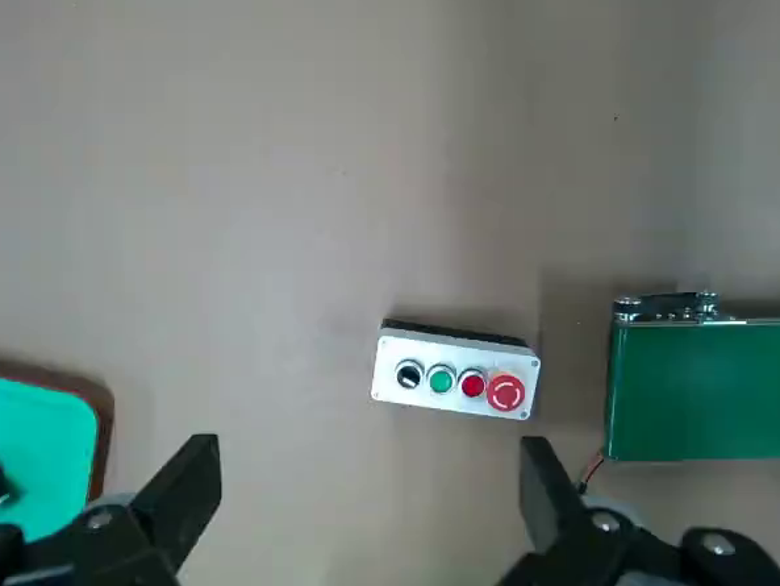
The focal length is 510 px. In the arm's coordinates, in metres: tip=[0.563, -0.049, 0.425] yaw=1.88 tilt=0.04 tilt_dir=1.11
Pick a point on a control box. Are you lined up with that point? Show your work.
Control box: pixel (429, 366)
Spot straight below the gripper: (389, 265)
Offset right in the picture ≈ 0.041 m
Offset up in the picture ≈ -0.098 m
Picture right, in the arm's axes = (cos(yaw), sin(yaw)) = (cos(1.88), sin(1.88)) = (-0.304, 0.953)
Picture up, in the arm's axes = (-sin(yaw), cos(yaw)) = (-0.953, -0.304)
Move = offset right × picture right + offset up × picture up = 0.041 × (-0.304, 0.953) + (-0.098) × (-0.953, -0.304) = (0.081, 0.069) m
New position = tip + move = (0.563, -0.049) + (0.081, 0.069) = (0.644, 0.020) m
Length of the move = √(0.081² + 0.069²) = 0.106 m
Lined up (within 0.02 m)? 0.106 ≥ 0.02, so no
